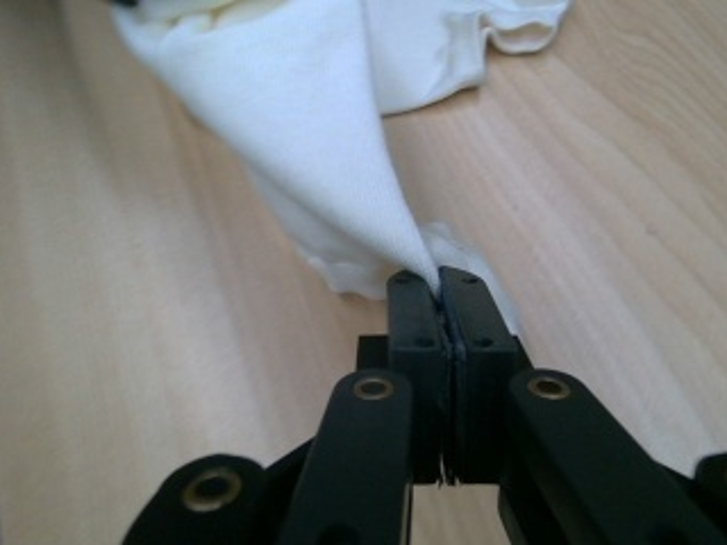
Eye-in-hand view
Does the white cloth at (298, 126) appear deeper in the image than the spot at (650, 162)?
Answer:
no
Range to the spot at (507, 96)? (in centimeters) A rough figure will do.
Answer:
about 20 cm
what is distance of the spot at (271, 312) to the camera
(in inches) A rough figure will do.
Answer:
about 7 in
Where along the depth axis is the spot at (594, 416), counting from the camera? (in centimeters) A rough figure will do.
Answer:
about 6 cm
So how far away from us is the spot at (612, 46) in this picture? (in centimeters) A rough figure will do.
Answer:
about 20 cm
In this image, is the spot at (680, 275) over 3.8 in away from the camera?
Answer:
yes
